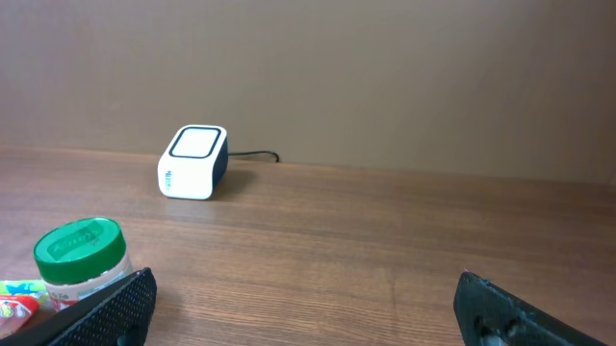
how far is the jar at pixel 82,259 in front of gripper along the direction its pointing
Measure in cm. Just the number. 12.5
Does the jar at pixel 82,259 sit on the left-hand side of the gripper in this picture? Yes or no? Yes.
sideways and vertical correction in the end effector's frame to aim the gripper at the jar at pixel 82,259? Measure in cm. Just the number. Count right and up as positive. (-18.1, -9.7)
